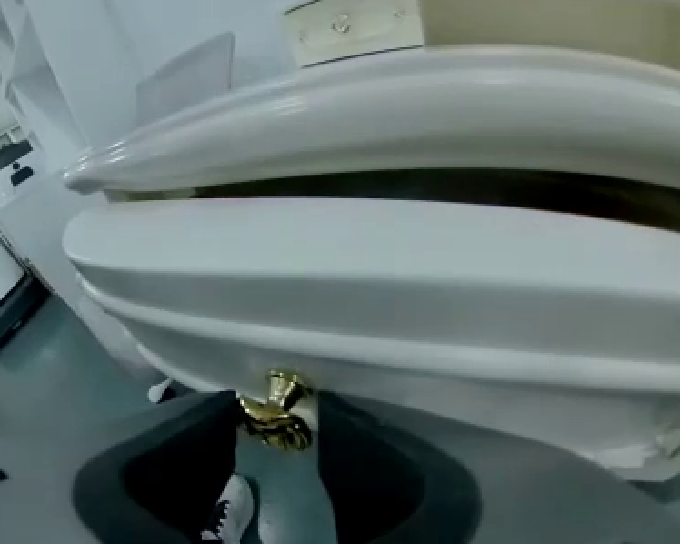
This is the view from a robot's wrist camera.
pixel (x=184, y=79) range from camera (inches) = 19.7
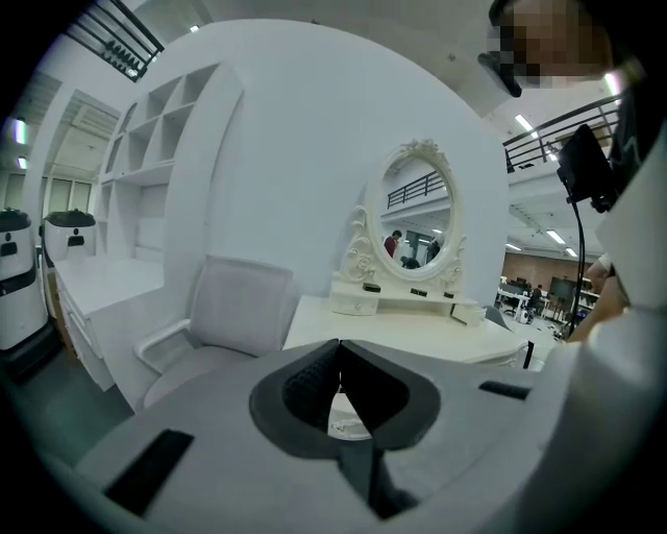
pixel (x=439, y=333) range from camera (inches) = 19.6
